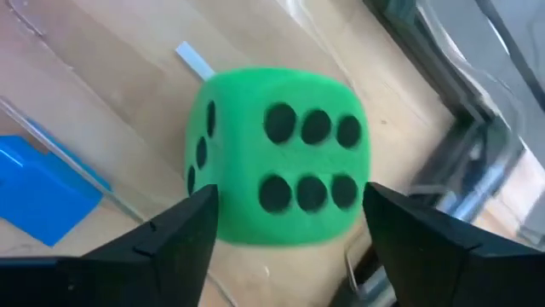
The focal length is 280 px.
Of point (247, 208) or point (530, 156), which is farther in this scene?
point (530, 156)

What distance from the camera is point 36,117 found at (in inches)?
6.36

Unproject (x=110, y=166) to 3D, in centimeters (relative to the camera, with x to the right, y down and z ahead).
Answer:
(-10.5, 0.9, 17.9)

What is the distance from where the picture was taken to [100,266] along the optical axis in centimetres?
4.2

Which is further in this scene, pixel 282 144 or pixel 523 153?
pixel 523 153

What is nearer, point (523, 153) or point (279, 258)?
point (279, 258)

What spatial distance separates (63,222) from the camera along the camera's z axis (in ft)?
0.482

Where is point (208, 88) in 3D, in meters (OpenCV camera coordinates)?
(-0.031, -0.031, 0.133)

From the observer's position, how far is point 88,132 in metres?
0.172

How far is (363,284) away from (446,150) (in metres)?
0.153

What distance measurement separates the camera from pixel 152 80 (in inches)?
7.06

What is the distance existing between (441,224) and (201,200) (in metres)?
0.069

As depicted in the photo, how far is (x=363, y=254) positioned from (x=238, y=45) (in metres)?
0.212

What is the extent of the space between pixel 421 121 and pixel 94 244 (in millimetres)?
287

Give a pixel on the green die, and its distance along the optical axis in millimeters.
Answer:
(277, 153), 116 millimeters

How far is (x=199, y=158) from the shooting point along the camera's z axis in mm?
140

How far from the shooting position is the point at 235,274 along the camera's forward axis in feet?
0.726

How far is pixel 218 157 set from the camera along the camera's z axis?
0.118m
